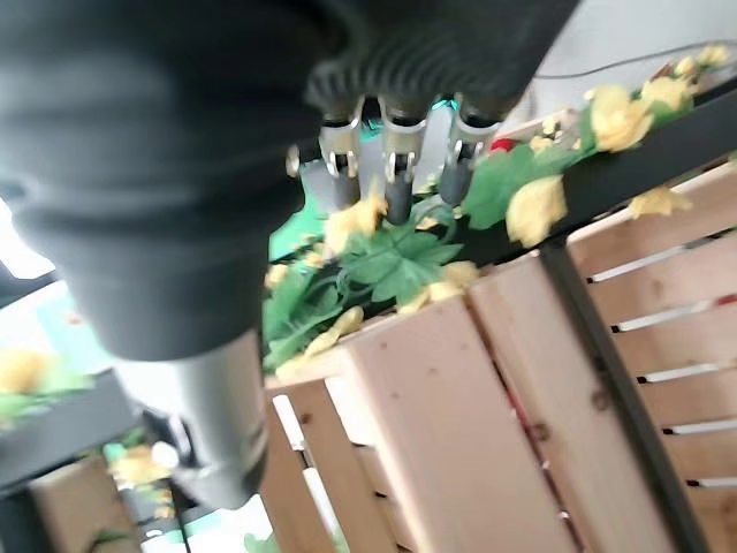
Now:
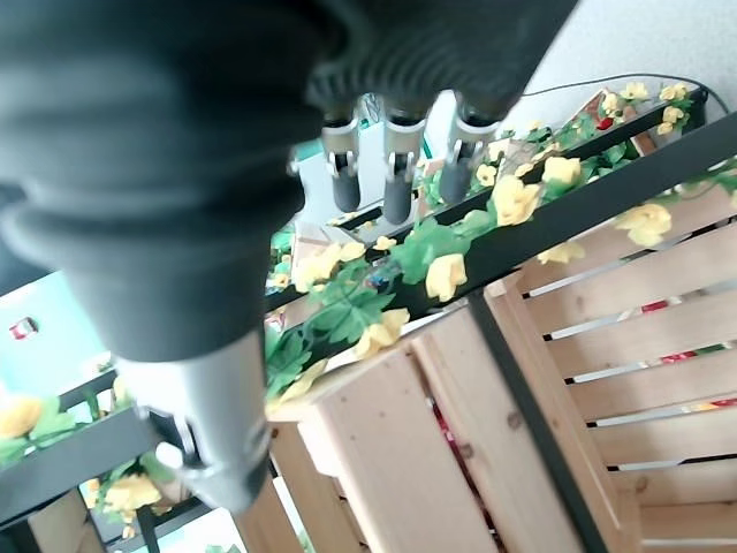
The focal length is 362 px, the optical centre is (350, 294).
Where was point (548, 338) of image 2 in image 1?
[616, 329]
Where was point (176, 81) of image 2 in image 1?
on the gripper
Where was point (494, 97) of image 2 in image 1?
on the gripper
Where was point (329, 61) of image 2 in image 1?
on the gripper
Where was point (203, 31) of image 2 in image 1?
on the gripper
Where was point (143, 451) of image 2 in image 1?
hidden
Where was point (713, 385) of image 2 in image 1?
out of view
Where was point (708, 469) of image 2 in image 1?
out of view
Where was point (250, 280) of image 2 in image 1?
on the gripper
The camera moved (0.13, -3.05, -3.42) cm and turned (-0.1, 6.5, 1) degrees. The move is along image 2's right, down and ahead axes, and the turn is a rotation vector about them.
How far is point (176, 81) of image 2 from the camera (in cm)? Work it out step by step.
Match in image 1: it moves with the camera, so can't triangulate
Depth: about 4.2 cm
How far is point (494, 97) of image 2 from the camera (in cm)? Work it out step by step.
Match in image 1: it moves with the camera, so can't triangulate
Depth: about 8.8 cm
